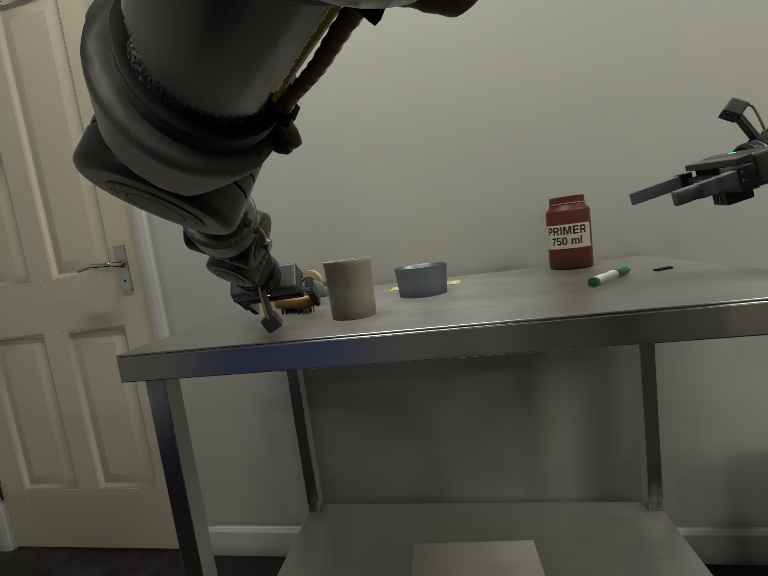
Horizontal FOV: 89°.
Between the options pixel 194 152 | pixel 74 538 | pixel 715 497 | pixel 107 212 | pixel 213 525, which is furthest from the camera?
pixel 74 538

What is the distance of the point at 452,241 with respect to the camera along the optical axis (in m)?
1.086

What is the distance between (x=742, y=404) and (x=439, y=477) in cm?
82.4

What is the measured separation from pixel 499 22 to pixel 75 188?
136.2 cm

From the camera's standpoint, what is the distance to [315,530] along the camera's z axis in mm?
1114

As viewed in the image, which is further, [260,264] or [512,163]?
[512,163]

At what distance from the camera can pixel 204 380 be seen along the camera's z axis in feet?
4.189

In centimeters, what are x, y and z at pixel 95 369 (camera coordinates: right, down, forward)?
(-99.0, 28.0, 135.0)

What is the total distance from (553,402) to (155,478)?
1.340 meters

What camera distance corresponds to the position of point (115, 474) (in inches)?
54.97

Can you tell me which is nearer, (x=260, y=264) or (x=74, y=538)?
(x=260, y=264)

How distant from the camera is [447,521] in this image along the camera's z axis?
3.550 feet

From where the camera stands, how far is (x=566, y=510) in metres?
1.065

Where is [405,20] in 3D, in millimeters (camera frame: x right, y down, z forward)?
(56, -701, 1031)

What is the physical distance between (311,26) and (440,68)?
41.92 inches

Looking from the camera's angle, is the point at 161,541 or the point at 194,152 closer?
the point at 194,152

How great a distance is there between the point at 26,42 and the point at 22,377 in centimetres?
111.6

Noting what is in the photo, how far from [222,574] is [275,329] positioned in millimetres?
1134

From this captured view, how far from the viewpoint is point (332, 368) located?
119.6 cm

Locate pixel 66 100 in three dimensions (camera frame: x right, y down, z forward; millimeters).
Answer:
(-997, -589, 1235)

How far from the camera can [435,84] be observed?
3.411 ft

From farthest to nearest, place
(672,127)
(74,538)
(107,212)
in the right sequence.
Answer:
(74,538) → (107,212) → (672,127)

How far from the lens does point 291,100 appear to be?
0.161 meters
